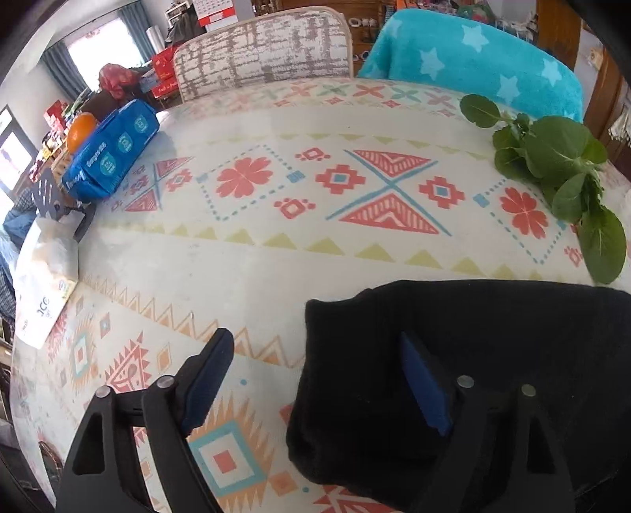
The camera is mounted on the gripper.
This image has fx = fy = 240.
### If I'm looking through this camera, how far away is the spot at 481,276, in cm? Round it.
~13 centimeters.

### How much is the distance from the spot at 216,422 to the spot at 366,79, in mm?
~417 millimeters.

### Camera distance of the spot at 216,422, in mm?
~112 millimeters.

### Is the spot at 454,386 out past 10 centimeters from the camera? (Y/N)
N.

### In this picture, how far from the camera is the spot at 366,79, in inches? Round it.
~11 inches.

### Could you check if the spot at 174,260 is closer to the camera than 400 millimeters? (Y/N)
Y.

